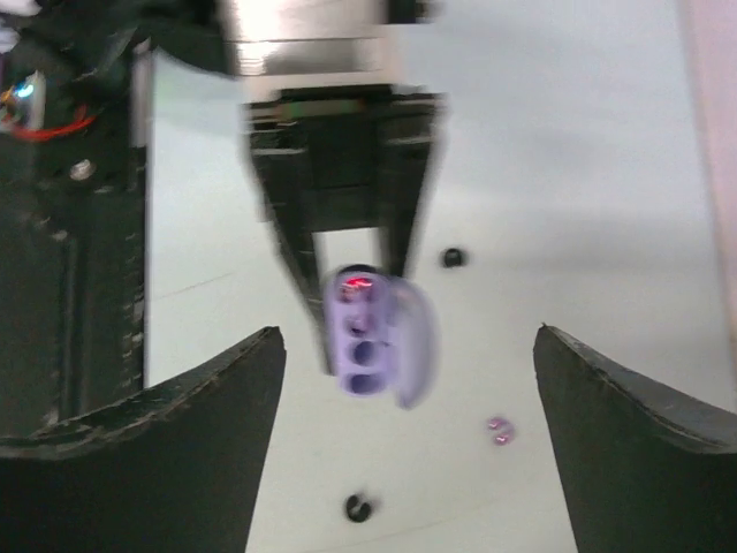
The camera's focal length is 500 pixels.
[INFO] depth at the purple earbud at 500,430: 52 cm
[INFO] line length the purple earbud at 500,430 to the point at 401,122: 42 cm
[INFO] depth of the point at 468,220: 55 cm
[INFO] viewer distance to the point at 402,126: 19 cm
[INFO] distance between the point at 344,237 and the point at 402,126: 32 cm
[INFO] distance camera to the point at 173,236: 47 cm
[INFO] the point at 401,122 distance from lens: 19 cm
